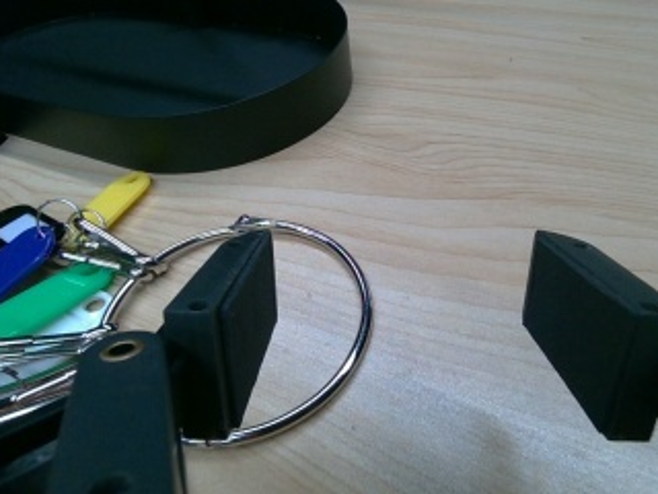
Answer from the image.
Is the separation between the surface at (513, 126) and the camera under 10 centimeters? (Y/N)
N.
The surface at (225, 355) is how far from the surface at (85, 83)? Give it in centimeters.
27.9 centimeters.
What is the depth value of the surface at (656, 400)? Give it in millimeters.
66 millimeters.
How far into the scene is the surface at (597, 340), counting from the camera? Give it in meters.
0.072 meters.
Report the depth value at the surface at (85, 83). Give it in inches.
11.3 inches.
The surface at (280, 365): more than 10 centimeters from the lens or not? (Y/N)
Y.
